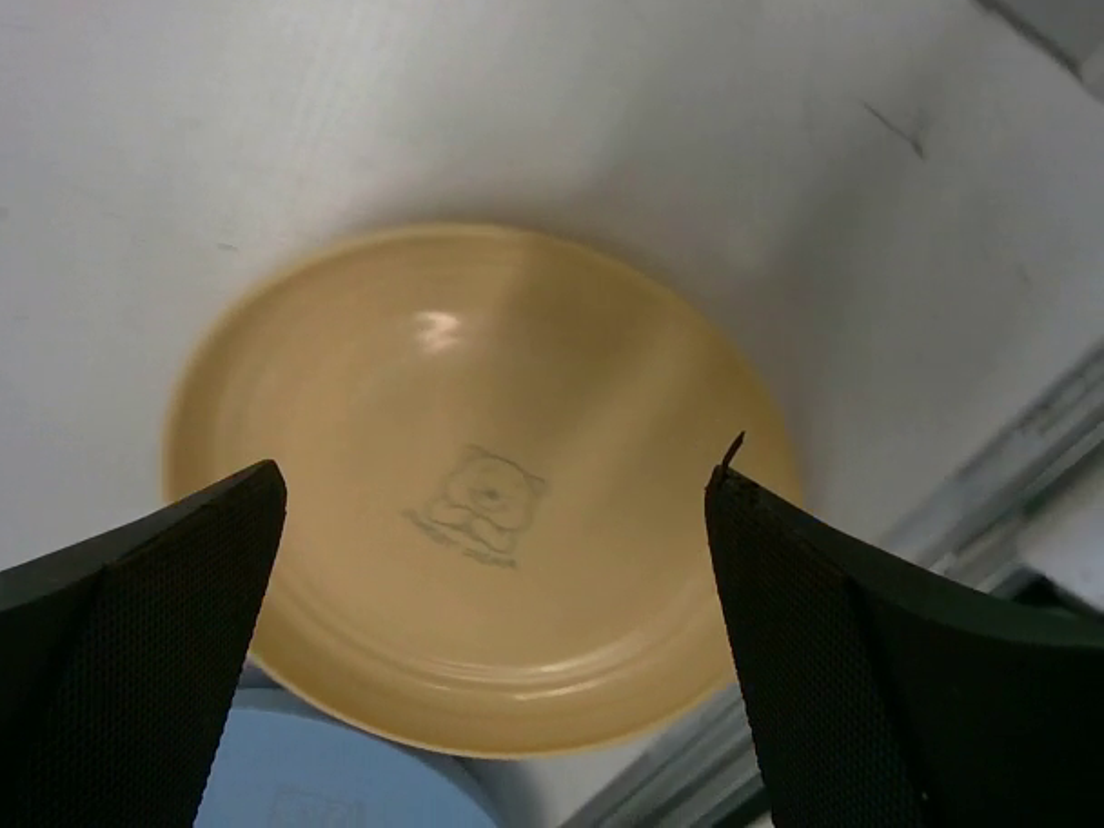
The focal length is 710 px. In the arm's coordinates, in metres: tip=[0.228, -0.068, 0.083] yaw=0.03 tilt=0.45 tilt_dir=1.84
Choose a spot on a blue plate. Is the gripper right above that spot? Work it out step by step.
Blue plate: at (291, 768)
Where the gripper would land: (531, 349)
Gap right in the image ≈ -0.104 m
Gap up in the image ≈ -0.207 m
Image right, in the arm's axes = (cos(yaw), sin(yaw)) = (cos(0.03), sin(0.03)) = (1.000, 0.030)
Image up, in the arm's axes = (-sin(yaw), cos(yaw)) = (-0.030, 1.000)
Move = gap right × image right + gap up × image up = -0.104 × (1.000, 0.030) + (-0.207) × (-0.030, 1.000) = (-0.098, -0.210) m
Target = tip + move = (0.228, -0.068) + (-0.098, -0.210) = (0.130, -0.278) m
Distance to move = √((-0.098)² + (-0.210)²) = 0.232 m
Lined up (within 0.02 m)? 0.232 ≥ 0.02, so no
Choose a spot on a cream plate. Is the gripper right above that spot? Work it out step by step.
Cream plate: at (496, 418)
Where the gripper would land: (531, 349)
Gap right in the image ≈ -0.011 m
Gap up in the image ≈ -0.025 m
Image right, in the arm's axes = (cos(yaw), sin(yaw)) = (cos(0.03), sin(0.03)) = (1.000, 0.030)
Image up, in the arm's axes = (-sin(yaw), cos(yaw)) = (-0.030, 1.000)
Move = gap right × image right + gap up × image up = -0.011 × (1.000, 0.030) + (-0.025) × (-0.030, 1.000) = (-0.010, -0.025) m
Target = tip + move = (0.228, -0.068) + (-0.010, -0.025) = (0.218, -0.093) m
Distance to move = √((-0.010)² + (-0.025)²) = 0.027 m
Lined up (within 0.02 m)? 0.027 ≥ 0.02, so no
